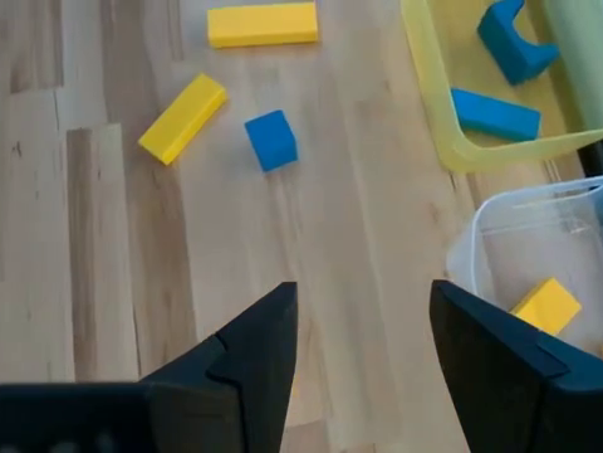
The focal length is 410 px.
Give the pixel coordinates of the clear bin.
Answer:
[574, 263]

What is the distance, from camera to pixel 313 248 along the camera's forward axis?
31.2 cm

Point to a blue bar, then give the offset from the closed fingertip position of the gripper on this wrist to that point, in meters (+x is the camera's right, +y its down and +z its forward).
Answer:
(493,113), offset (0.134, -0.108, 0.206)

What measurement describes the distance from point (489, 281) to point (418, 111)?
14.9cm

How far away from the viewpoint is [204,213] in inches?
12.67

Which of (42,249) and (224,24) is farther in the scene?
(224,24)

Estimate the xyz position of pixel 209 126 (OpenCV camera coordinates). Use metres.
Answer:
(-0.074, -0.081, 0.338)

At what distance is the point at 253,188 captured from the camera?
32.5 centimetres

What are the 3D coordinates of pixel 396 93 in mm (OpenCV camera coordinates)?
(80, -112, 339)

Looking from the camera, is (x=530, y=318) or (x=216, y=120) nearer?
(x=530, y=318)

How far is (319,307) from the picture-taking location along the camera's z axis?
0.991 feet

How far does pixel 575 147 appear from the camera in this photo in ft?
0.992

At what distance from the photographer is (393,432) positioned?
11.03 inches

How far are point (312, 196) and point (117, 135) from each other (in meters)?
0.166

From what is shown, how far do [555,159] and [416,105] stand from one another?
0.123m

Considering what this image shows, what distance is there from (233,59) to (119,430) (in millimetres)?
355

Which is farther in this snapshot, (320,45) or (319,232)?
(320,45)

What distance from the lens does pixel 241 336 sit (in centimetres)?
7.5

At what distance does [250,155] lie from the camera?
33.2cm
